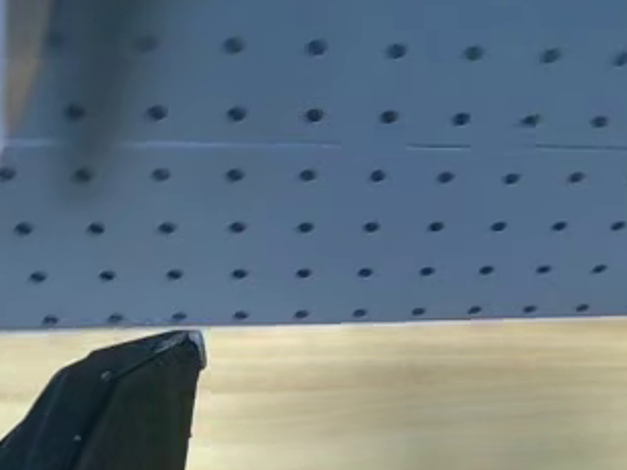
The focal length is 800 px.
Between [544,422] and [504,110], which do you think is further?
[544,422]

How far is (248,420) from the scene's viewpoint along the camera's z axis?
0.296m

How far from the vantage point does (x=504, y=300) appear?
0.318m

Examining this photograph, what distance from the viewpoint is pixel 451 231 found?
0.944 feet

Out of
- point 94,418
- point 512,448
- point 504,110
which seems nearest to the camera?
point 94,418

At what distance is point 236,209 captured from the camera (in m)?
0.275

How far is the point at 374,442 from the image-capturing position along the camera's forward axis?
0.955 ft

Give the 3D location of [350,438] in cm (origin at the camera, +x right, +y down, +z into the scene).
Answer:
(1.3, 7.6, 29.2)

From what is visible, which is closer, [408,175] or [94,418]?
[94,418]

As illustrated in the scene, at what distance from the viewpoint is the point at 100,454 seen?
0.075 meters

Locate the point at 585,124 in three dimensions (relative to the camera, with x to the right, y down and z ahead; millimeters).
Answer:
(89, -36, 257)

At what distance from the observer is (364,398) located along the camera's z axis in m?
0.304

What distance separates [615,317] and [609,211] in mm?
68

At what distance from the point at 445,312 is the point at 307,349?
57 mm

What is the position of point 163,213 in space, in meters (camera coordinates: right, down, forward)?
(-0.050, -0.007, 0.275)

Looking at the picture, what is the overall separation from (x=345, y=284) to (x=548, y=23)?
0.402ft

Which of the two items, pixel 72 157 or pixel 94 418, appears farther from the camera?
pixel 72 157

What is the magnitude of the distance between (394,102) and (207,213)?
74mm

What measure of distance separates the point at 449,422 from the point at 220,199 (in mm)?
119

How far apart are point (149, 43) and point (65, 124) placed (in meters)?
0.039

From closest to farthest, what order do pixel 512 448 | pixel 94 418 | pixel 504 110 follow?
pixel 94 418 < pixel 504 110 < pixel 512 448

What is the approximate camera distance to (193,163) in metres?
0.261

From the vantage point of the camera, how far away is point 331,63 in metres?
0.237
